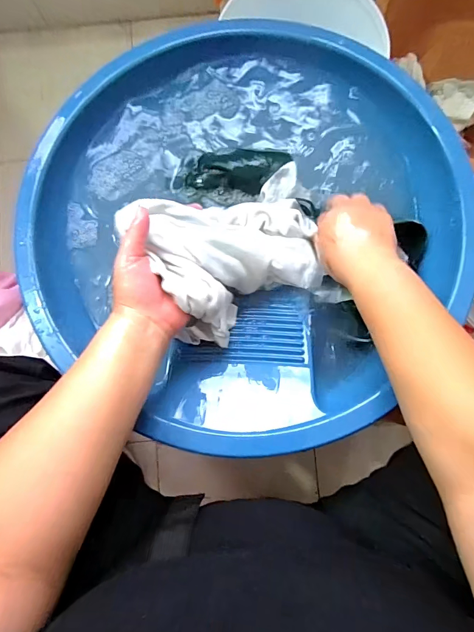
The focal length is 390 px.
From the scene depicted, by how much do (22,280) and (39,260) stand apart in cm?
2.8

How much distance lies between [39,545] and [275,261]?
324 millimetres

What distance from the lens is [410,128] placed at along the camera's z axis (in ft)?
1.474

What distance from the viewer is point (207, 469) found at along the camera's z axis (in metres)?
0.742

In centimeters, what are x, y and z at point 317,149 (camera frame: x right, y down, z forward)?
(9.8, -19.9, 46.7)

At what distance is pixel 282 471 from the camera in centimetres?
74.1

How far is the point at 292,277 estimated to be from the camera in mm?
441

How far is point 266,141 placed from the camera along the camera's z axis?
0.470m

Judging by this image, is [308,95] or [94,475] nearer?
[94,475]

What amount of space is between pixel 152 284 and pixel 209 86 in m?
0.297

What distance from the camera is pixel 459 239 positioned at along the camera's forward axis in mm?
407

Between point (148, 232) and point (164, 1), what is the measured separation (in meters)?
0.724

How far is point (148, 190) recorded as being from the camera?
0.476 metres

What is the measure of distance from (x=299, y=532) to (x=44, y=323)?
324 mm

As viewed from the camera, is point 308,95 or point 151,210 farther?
point 308,95

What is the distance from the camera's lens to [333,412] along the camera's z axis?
37.7cm

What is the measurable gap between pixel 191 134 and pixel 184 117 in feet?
0.084

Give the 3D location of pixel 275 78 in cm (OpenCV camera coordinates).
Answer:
(4.9, -29.5, 48.6)

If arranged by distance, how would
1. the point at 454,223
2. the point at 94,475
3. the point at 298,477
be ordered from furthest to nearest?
the point at 298,477, the point at 454,223, the point at 94,475

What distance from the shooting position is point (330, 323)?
0.447 metres

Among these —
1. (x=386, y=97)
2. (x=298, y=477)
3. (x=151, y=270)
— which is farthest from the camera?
(x=298, y=477)

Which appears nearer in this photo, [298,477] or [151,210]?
[151,210]

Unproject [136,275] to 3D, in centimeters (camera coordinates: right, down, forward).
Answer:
(-8.8, -3.6, 34.6)
